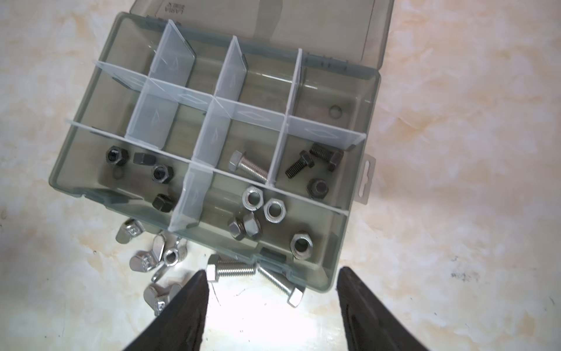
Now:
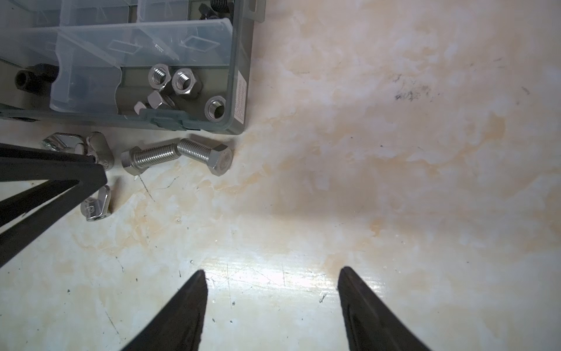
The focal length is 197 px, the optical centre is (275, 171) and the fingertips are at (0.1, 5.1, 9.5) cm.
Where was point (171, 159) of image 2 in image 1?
[247, 275]
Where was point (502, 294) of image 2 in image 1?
out of view
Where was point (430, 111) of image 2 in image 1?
[478, 295]
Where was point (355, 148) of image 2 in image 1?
[413, 309]
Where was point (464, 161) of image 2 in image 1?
[501, 346]
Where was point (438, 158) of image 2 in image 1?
[480, 338]
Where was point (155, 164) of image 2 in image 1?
[232, 276]
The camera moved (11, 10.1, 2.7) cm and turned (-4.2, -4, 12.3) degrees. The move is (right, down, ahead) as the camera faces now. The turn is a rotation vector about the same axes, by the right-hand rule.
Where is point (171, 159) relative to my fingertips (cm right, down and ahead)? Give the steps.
Match in image 1: (247, 275)
Lens distortion: small
Without the rotation = (247, 275) rotated by (4.2, 4, -12.3) degrees = (282, 259)
Parallax in x = 282 - 171 = 111 px
Pixels from centre = 282 - 275 = 7 px
Depth = (focal length · move right - pixels from centre · move ahead) / parallax = (197 · 11 - 7 · 2.7) / 111 = (2167 - 18.9) / 111 = 2148.1 / 111 = 19.4 cm
Right of the camera = (x - centre x) · depth / focal length = (171 - 275) · 19.4 / 197 = -10.2 cm
Down from the camera = (y - centre y) · depth / focal length = (159 - 171) · 19.4 / 197 = -1.2 cm
From the fingertips = (right, down, depth) - fingertips = (-10.2, -1.2, 19.4) - (0.1, 5.1, 9.5) = (-10.3, -6.3, 9.9) cm
Between the fingers? no
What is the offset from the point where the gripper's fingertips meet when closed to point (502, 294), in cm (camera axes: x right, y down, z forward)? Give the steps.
Match in image 1: out of view, so can't triangulate
Depth ≈ 14.9 cm
Right of the camera ≈ 17.3 cm
Down from the camera ≈ 8.7 cm
From the fingertips = (right, down, depth) - fingertips = (17.3, 8.7, 14.9) - (0.1, 5.1, 9.5) = (17.2, 3.6, 5.4) cm
Between the fingers? no
